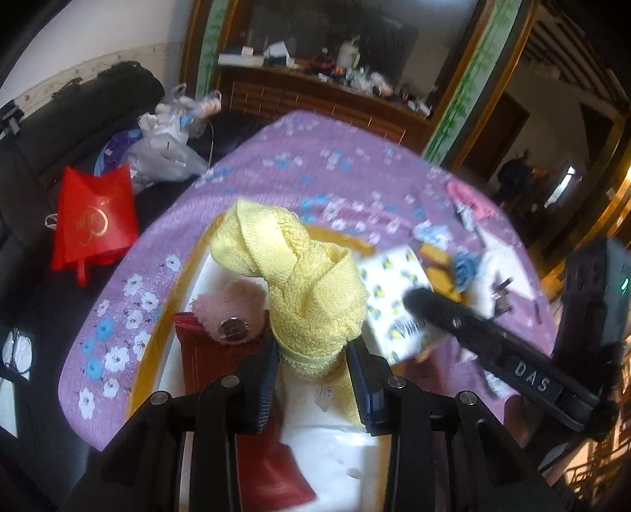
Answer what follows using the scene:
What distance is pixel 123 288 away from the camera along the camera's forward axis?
0.638ft

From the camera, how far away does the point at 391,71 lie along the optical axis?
940mm

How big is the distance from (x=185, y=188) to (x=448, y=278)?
2.875 feet

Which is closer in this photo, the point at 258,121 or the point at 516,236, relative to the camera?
the point at 516,236

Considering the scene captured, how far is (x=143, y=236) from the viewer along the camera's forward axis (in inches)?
9.32

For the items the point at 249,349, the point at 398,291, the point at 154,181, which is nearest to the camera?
the point at 398,291

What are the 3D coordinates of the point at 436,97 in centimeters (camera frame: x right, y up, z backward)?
(68.6, 96.0, -94.6)

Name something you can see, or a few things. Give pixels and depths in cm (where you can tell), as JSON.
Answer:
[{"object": "purple flowered bedspread", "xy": [315, 158], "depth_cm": 46.9}, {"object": "dark sofa", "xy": [79, 118]}, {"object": "purple flowered cloth", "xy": [355, 166], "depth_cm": 50.3}, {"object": "carved wooden cabinet", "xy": [315, 95], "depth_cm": 99.8}, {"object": "yellow towel", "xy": [303, 272], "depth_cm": 10.5}, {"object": "red gift bag", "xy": [94, 217]}]

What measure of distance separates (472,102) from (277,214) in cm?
159.6

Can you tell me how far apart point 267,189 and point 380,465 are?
0.350m

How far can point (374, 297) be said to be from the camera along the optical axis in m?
0.157

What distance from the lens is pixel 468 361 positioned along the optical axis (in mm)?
260

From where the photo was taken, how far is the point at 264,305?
18.6cm

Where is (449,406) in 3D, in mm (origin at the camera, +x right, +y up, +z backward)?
(48, -47, -64)

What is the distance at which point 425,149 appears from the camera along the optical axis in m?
1.203

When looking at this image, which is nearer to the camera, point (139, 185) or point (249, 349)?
point (249, 349)

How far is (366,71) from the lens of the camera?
0.935 m

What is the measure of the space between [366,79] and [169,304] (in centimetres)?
132.9
